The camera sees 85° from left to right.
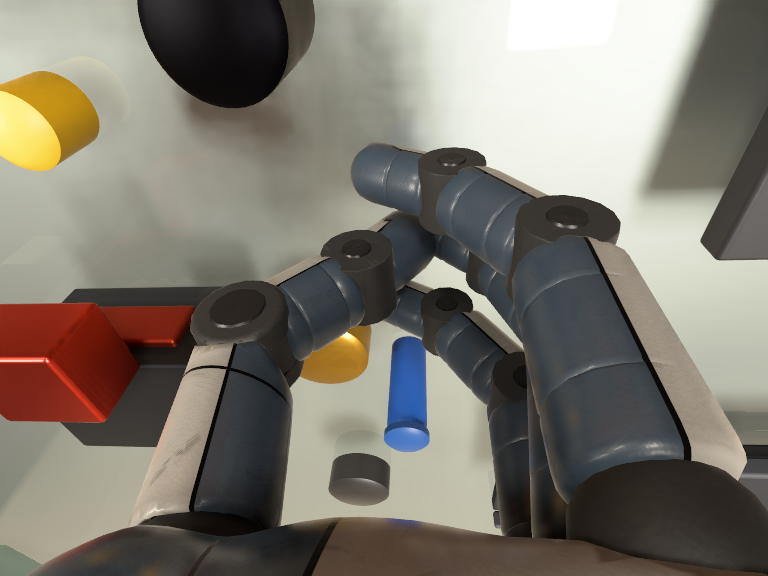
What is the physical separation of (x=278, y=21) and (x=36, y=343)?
11.8 cm

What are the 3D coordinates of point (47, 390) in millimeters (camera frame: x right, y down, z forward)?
(-107, 33, 133)

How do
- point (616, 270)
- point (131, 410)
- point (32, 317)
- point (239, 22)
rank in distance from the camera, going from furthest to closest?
1. point (131, 410)
2. point (32, 317)
3. point (239, 22)
4. point (616, 270)

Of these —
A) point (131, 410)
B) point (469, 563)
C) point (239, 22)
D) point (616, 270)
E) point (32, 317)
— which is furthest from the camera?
point (131, 410)

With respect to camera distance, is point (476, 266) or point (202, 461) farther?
point (476, 266)

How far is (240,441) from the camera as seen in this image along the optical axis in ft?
0.231

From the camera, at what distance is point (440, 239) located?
12.3 cm

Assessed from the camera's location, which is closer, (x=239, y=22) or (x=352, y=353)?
(x=239, y=22)

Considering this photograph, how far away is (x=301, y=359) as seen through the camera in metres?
0.104

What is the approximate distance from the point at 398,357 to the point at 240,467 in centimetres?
14.5

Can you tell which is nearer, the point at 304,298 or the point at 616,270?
the point at 616,270

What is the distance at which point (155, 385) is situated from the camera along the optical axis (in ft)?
0.568

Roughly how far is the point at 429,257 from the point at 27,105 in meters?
0.131

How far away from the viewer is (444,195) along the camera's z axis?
0.093 m

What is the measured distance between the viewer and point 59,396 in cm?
13.5

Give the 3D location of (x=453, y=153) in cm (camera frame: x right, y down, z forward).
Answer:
(1.7, -3.2, 10.0)

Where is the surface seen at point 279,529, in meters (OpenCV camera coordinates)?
(-0.010, 0.024, 0.042)

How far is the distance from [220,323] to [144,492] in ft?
0.114

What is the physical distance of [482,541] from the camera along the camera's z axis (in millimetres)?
38

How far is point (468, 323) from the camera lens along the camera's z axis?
0.121 metres

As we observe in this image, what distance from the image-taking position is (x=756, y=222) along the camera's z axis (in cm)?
14.7

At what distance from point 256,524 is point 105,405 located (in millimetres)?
109

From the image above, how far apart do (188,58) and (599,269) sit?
0.347 feet
